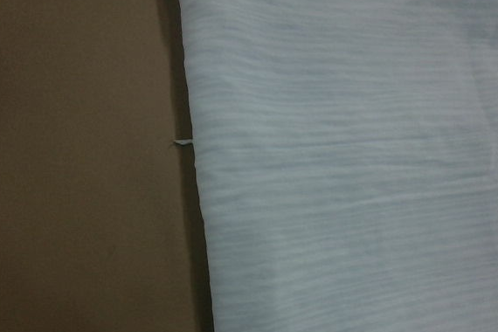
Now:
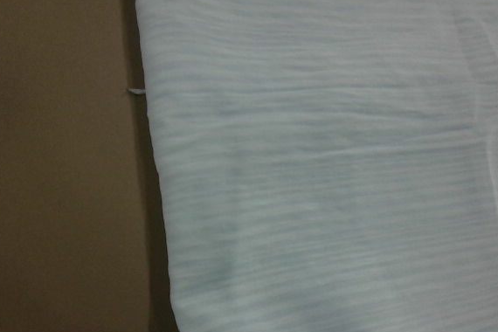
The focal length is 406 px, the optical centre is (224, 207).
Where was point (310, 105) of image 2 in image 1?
[342, 157]
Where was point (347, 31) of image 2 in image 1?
[375, 86]
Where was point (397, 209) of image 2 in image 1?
[420, 253]
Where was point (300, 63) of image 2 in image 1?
[333, 117]
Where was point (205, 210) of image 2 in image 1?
[250, 259]
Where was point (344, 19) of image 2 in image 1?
[373, 75]
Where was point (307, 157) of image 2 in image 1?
[340, 206]
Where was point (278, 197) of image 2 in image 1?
[314, 244]
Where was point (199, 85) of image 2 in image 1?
[243, 141]
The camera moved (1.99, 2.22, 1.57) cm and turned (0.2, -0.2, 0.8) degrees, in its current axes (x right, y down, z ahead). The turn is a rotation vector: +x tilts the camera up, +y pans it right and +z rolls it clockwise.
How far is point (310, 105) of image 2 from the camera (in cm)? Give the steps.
Match in image 1: (342, 157)
Lens distortion: small
Without the rotation = (342, 157) rotated by (-0.2, 0.2, -0.8) degrees = (343, 157)
Parallax in y = 157 - 105 = 52 px
Pixels from centre = 157 - 207 = -50 px
Depth = (focal length · move down - pixels from centre · move ahead) / parallax = (406 · 2.22 - (-50) · 1.57) / 52 = (901.32 - (-78.5)) / 52 = 979.82 / 52 = 18.8 cm
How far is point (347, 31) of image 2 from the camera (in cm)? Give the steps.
Match in image 1: (375, 86)
Lens distortion: small
Without the rotation = (375, 86) rotated by (-0.2, 0.2, -0.8) degrees = (375, 85)
Parallax in y = 85 - 31 = 54 px
Pixels from centre = 85 - 207 = -122 px
Depth = (focal length · move down - pixels from centre · move ahead) / parallax = (406 · 2.22 - (-122) · 1.57) / 54 = (901.32 - (-191.54)) / 54 = 1092.86 / 54 = 20.2 cm
